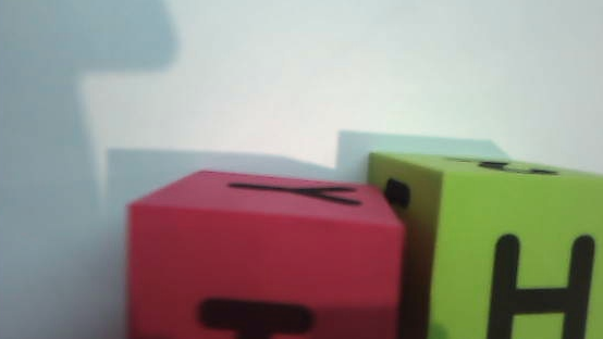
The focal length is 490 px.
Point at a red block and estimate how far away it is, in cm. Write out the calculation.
Location: (265, 277)
Edges: (130, 297), (397, 297)
Apparent size = 397 - 130 = 267 px
Actual size ≈ 4.7 cm
Distance = focal length × actual size / apparent size = 490 × 4.7 / 267 = 8.6 cm
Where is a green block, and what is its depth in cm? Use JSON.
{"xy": [516, 250], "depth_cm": 10.9}
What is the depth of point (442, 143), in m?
0.156
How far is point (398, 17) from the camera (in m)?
0.147
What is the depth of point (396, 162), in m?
0.126
